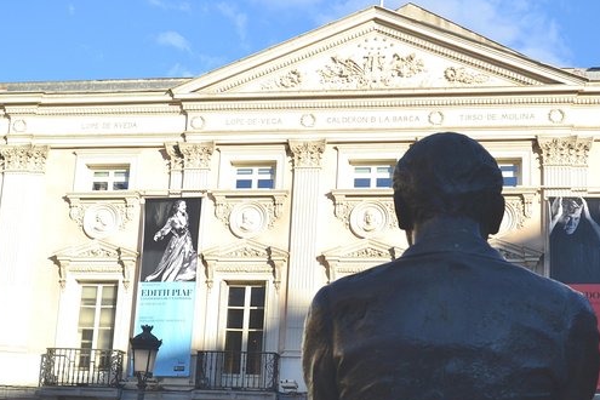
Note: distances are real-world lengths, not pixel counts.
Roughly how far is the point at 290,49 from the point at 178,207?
463 centimetres

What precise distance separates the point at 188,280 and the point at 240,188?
2572mm

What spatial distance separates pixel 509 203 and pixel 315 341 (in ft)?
78.6

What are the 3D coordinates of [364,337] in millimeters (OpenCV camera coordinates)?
(152, 325, 2741)

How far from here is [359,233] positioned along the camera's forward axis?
87.2 feet

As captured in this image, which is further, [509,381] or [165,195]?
[165,195]

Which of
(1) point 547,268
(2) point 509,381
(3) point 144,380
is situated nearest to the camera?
(2) point 509,381

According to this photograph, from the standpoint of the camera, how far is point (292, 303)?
26.3m

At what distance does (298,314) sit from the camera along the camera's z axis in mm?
26219

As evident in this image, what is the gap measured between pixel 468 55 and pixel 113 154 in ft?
29.3

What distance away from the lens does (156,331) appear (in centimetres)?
2647

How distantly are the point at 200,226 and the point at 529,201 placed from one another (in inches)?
299

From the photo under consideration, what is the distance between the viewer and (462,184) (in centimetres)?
291

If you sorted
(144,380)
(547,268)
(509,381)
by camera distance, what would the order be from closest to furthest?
(509,381) → (144,380) → (547,268)

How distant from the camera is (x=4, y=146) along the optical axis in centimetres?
2894

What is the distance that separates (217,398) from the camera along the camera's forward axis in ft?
83.4

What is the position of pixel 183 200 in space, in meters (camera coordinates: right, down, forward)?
(-2.73, 0.02, 27.41)

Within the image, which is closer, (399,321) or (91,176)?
(399,321)

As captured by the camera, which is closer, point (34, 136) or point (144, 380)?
point (144, 380)

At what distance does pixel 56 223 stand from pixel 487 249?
26187 mm

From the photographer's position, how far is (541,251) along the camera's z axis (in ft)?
83.9

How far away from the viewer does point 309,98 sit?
27.6m

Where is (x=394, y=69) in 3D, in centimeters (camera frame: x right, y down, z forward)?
(222, -306, 2734)
